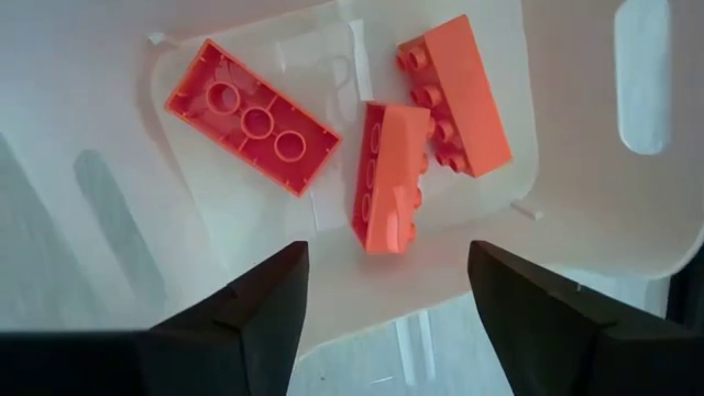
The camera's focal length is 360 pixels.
<question>If you packed items into a bag while scanning the picture left to right, would the red block at pixel (x=223, y=99) go in after the orange-red block at pixel (x=438, y=58)?</question>
<answer>no</answer>
<question>To drag a cursor across this photo from the red block at pixel (x=223, y=99) to the orange-red block at pixel (x=438, y=58), which way would you move the mouse, right or left?</question>
<answer>right</answer>
